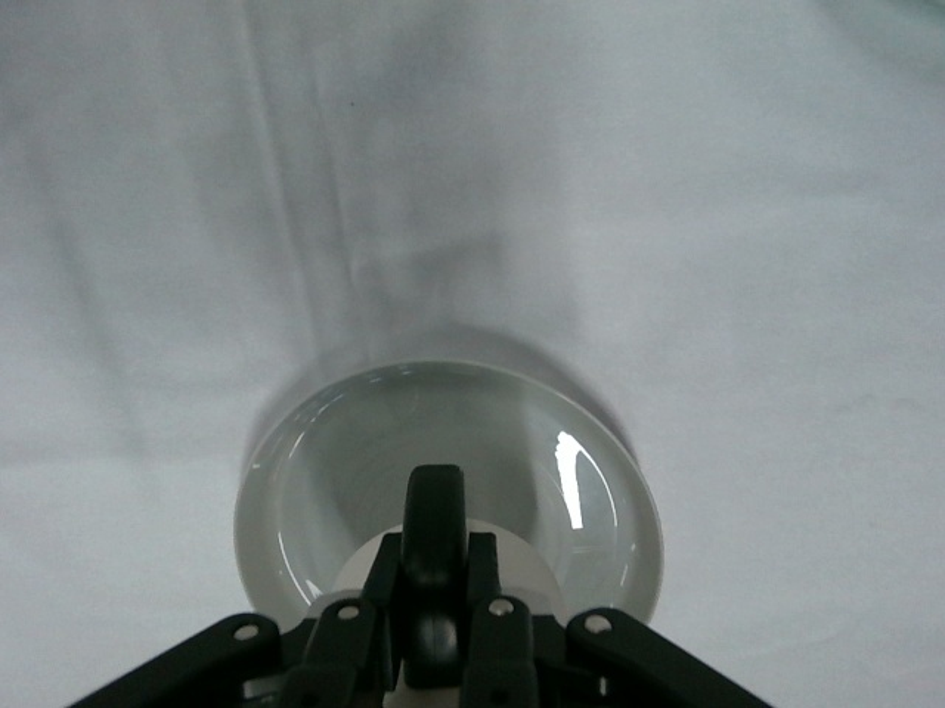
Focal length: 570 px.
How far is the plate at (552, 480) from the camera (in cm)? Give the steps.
True size ≈ 17.4 cm
Edge pixels: (240, 497), (647, 488)
Size in pixels = √((647 − 240)² + (497 − 488)²) = 407 px
Depth = focal length × true size ÷ size in pixels = 570 × 17.4 ÷ 407 = 24.4 cm
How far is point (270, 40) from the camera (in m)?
0.204
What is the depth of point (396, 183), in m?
0.215
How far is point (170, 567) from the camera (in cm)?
27.5
